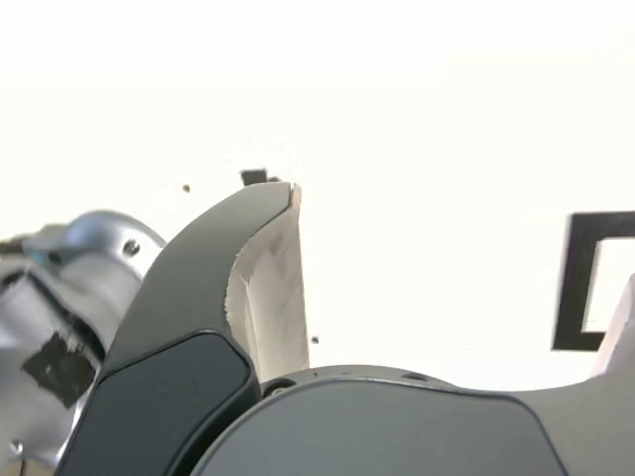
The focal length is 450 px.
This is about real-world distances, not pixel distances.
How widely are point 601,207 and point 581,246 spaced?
0.026 m

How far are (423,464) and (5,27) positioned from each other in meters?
0.333

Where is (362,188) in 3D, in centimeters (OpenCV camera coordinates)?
(2.7, -3.0, 27.7)

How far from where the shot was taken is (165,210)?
0.315 meters

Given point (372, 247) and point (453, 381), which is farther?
point (453, 381)

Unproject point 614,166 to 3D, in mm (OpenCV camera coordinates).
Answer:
(156, -38, 242)

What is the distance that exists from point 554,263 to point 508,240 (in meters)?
0.032

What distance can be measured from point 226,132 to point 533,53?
0.171 m

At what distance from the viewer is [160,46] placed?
0.832 feet

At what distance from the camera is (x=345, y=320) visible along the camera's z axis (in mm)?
336

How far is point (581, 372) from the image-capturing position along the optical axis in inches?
12.55

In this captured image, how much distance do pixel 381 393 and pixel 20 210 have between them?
1.228 ft

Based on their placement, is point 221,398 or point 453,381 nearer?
point 221,398

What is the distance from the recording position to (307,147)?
10.63 inches

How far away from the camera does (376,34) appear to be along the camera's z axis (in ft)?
0.753

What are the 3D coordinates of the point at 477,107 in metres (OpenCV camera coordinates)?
(0.084, -0.069, 0.240)

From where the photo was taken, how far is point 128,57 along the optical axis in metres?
0.261

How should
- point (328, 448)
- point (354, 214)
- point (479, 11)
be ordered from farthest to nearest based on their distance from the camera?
point (354, 214) → point (479, 11) → point (328, 448)

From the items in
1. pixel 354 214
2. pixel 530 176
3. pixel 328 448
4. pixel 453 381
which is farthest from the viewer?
pixel 453 381

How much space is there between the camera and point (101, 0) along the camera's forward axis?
9.68 inches

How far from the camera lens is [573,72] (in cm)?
22.2

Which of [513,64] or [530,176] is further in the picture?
[530,176]

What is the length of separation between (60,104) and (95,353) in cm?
16.3
